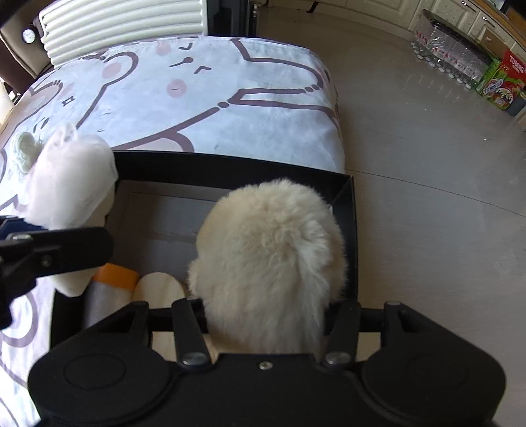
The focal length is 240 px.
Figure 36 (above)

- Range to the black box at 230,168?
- Around 0.176 m
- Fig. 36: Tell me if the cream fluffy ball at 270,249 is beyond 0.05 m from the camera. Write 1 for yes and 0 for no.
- 1
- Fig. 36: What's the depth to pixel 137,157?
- Around 0.166 m
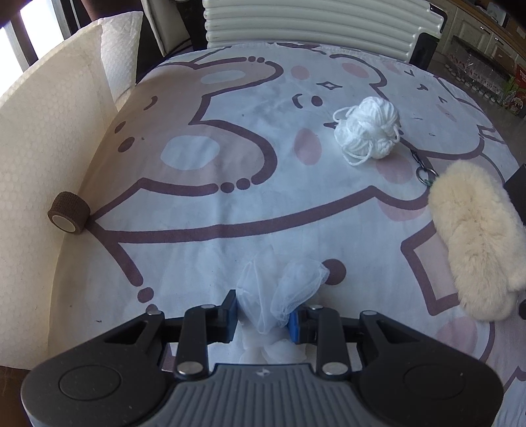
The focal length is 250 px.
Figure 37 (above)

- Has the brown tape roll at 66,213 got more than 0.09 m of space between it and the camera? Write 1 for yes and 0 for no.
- 1
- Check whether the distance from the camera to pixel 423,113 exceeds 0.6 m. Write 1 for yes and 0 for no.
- 0
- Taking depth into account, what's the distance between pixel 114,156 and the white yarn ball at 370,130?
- Around 0.281 m
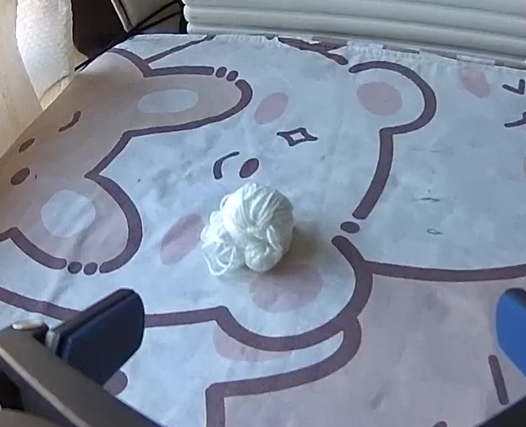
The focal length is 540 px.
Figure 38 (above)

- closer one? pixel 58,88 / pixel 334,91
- Pixel 334,91
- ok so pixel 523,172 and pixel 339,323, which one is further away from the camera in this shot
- Pixel 523,172
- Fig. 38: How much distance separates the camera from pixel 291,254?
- Around 0.411 m
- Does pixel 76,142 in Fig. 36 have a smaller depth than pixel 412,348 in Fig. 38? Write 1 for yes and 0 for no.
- 1
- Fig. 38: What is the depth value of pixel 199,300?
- Around 0.395 m
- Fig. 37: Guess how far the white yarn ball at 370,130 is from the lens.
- Around 0.197 m
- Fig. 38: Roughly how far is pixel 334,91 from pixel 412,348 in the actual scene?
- Around 0.288 m
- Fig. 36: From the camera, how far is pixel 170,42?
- Around 0.325 m
